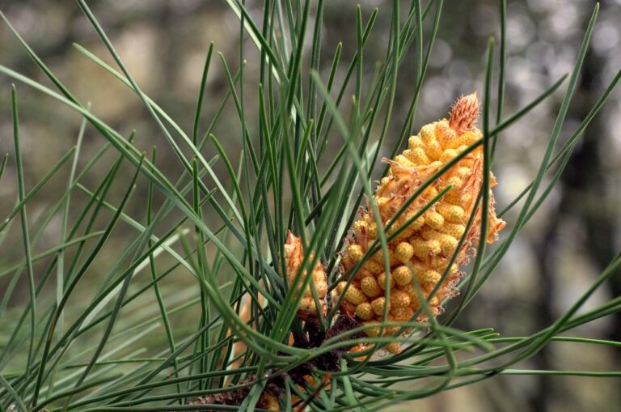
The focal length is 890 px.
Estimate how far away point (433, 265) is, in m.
0.18
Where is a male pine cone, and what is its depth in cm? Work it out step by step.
Pixel: (419, 234)
Edge pixels: (358, 319), (477, 100)
Span in the image = √((477 − 358)² + (319 − 100)²) = 249 px
Actual span ≈ 5.0 cm
Depth = focal length × actual span ÷ span in the image = 890 × 5.0 ÷ 249 = 17.9 cm
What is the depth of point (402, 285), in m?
0.18
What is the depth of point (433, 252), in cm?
17.4
